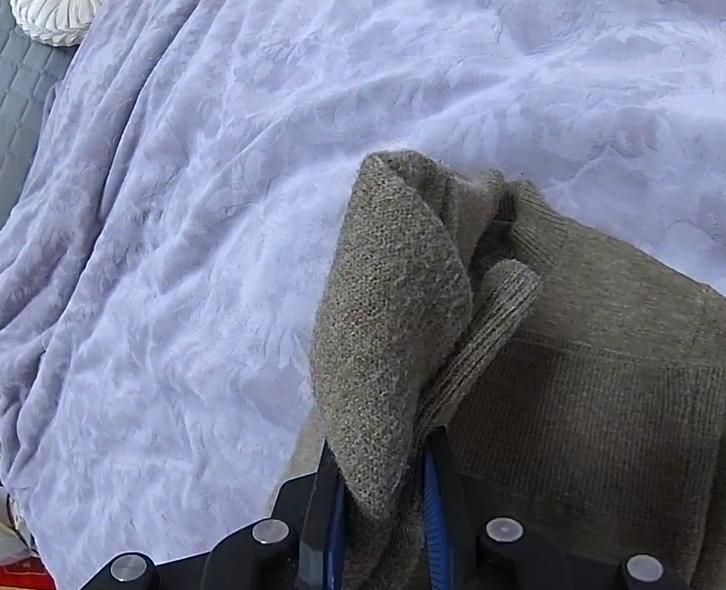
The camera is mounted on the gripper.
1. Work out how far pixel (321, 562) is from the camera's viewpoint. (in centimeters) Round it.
7 cm
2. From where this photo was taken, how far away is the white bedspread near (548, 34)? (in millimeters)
252 mm
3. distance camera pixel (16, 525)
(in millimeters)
1041 mm
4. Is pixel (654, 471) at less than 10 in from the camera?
yes
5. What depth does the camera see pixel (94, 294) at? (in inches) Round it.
21 in
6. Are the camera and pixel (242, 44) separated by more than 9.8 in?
yes
